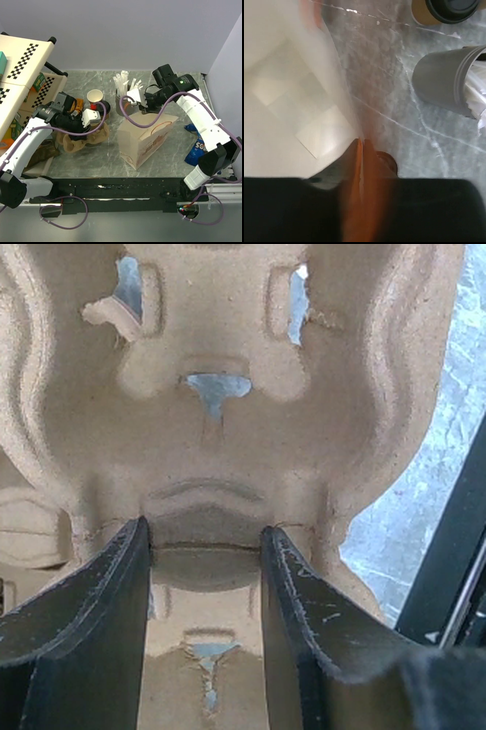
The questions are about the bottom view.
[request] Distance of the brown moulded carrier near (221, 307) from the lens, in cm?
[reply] around 15.6 cm
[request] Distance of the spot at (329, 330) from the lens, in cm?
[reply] around 14.1 cm
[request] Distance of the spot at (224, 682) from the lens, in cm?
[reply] around 18.4 cm
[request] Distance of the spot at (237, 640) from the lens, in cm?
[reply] around 17.9 cm
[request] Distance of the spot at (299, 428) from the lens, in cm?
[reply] around 15.5 cm
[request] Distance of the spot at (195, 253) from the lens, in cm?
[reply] around 14.8 cm
